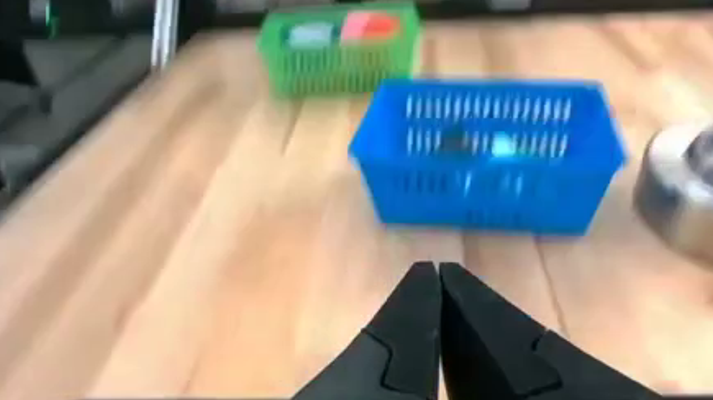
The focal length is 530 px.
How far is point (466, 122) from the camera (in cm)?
39.0
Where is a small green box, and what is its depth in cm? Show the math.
Position in the image: (322, 63)
Edge pixels: (262, 56), (417, 44)
Size in the image = sqrt((417 - 262)**2 + (56 - 44)**2) = 155 px
Actual size ~ 14.7 cm
Depth = focal length * actual size / size in the image = 530 * 14.7 / 155 = 50.3 cm
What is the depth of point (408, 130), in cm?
39.9
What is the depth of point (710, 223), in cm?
28.4
